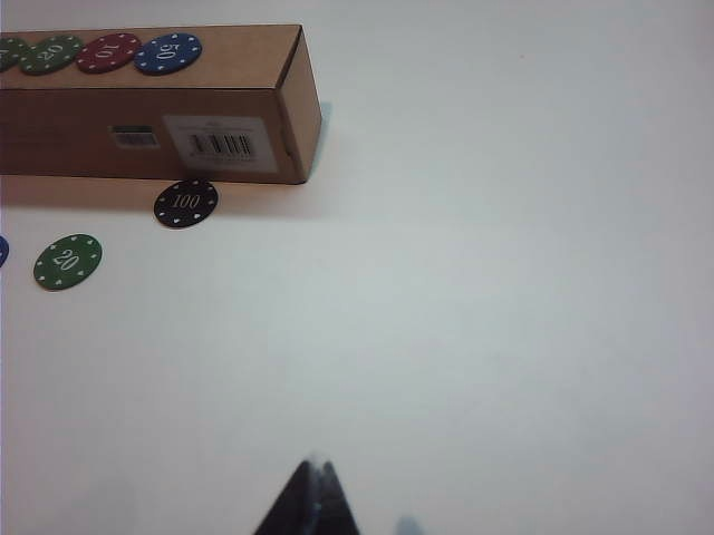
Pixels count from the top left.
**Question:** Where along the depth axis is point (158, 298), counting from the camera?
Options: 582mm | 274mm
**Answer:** 274mm

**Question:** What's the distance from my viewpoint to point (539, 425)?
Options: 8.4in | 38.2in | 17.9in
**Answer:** 8.4in

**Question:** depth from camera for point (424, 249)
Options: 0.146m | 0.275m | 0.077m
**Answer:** 0.275m

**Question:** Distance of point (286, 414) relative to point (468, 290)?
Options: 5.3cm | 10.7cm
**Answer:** 10.7cm

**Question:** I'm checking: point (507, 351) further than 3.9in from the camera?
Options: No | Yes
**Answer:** Yes

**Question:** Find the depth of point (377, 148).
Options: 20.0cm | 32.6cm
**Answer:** 32.6cm

